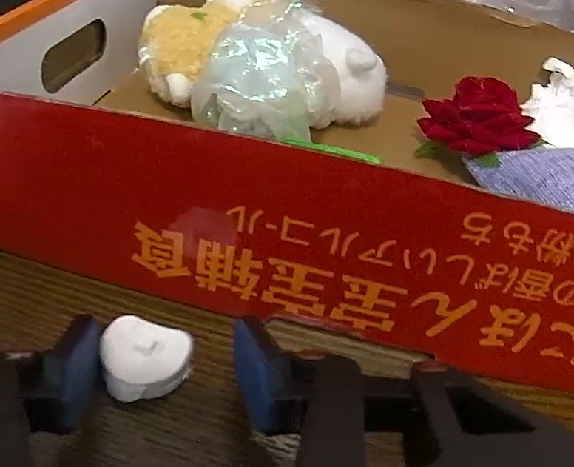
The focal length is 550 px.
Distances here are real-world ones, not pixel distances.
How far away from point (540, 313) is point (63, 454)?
5.67 inches

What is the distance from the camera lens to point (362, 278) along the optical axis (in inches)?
6.30

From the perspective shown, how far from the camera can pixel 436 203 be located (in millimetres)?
138

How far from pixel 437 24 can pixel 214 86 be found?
0.560 ft

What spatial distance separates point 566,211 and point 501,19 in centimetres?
23.1

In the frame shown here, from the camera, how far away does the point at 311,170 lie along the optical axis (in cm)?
14.0

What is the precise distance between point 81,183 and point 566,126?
0.26 metres

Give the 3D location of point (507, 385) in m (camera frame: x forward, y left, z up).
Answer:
(0.177, -0.079, -0.053)

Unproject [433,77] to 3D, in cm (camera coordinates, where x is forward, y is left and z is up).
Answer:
(34.1, -9.8, 9.8)

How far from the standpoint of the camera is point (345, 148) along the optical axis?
0.935 feet

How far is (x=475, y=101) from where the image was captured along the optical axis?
0.26 m

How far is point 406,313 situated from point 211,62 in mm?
140

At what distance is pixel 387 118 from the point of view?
319 mm

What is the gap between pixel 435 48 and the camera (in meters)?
0.33

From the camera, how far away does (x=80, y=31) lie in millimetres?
261

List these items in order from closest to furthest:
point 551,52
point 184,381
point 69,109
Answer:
1. point 69,109
2. point 184,381
3. point 551,52

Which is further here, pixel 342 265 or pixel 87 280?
pixel 87 280

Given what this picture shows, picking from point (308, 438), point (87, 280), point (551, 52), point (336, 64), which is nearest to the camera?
point (308, 438)

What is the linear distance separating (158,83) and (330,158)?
16.4 cm

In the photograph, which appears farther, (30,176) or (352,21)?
(352,21)

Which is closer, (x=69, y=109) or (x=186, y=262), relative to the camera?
(x=69, y=109)

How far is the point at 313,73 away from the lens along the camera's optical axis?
9.61 inches

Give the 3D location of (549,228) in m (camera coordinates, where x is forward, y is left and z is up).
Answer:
(0.136, -0.071, 0.000)
